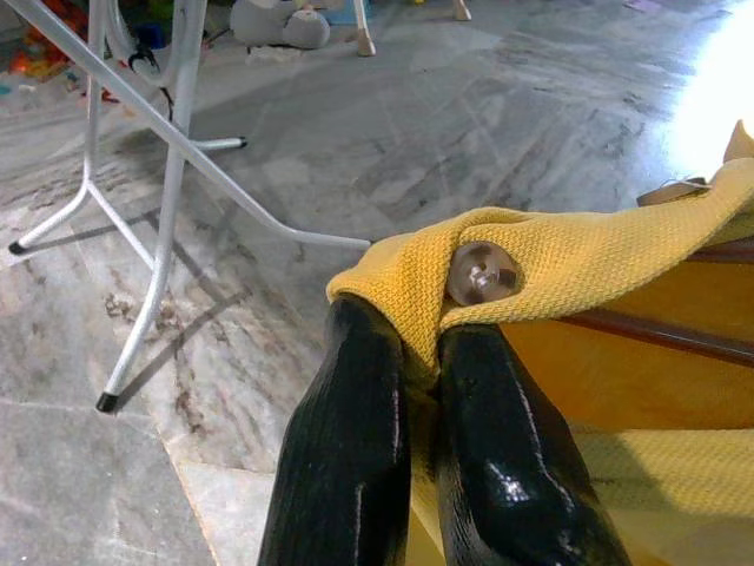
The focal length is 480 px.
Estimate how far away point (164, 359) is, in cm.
87.9
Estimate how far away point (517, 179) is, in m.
1.247
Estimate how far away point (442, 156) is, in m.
1.305
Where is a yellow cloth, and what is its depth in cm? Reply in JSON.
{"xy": [689, 506], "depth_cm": 7.2}
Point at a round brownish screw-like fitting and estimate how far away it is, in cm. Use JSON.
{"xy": [483, 274], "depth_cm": 8.0}
